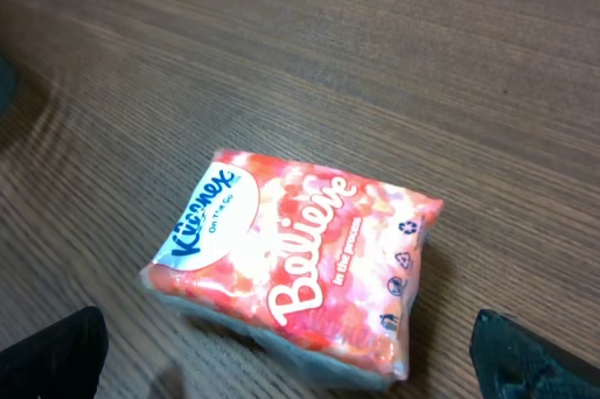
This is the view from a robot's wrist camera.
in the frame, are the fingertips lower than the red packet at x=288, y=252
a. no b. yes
b
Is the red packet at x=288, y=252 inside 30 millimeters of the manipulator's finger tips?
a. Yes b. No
a
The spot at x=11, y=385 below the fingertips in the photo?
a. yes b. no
a
